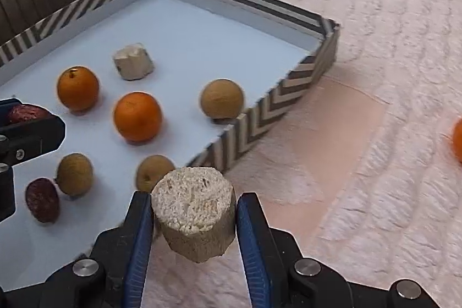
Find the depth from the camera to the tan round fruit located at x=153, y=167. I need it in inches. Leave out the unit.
7.0
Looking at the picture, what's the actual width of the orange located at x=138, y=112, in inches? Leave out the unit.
1.2
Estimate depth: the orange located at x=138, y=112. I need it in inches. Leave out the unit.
8.0
